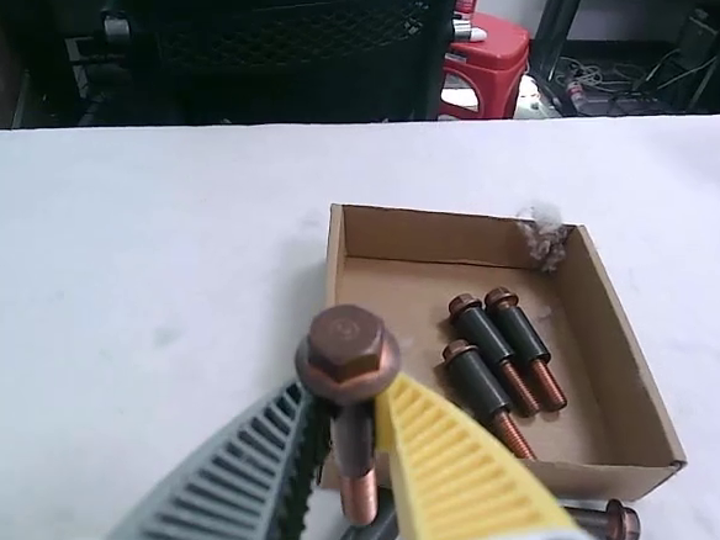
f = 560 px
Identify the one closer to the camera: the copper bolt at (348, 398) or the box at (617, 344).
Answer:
Pretty sure it's the copper bolt.
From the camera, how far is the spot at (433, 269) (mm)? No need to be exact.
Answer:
Estimated at 362 mm.
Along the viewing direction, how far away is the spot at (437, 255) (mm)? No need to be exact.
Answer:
360 mm or so.
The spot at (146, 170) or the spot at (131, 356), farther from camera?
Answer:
Farther: the spot at (146, 170)
